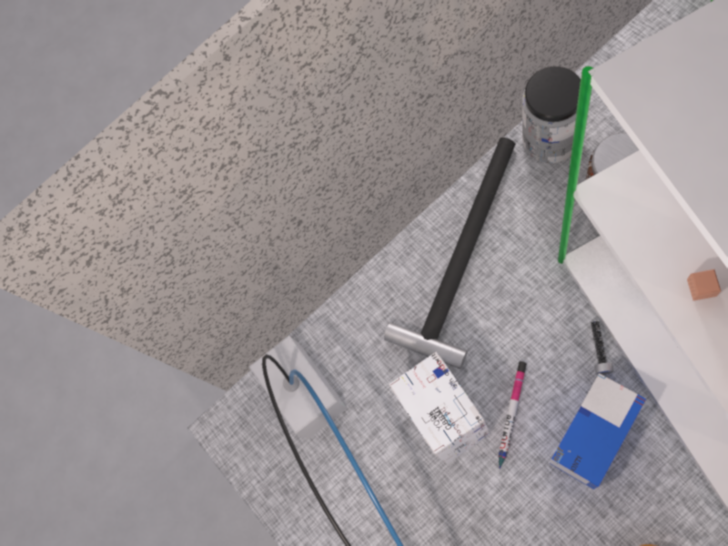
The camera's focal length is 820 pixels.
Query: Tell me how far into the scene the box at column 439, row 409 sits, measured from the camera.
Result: 92.3 cm.
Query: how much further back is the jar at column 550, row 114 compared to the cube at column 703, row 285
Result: 23.1 cm.
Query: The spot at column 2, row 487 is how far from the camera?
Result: 184.3 cm.
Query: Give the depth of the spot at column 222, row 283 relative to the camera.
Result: 133.4 cm.
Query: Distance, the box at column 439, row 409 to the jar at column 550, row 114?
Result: 39.6 cm.
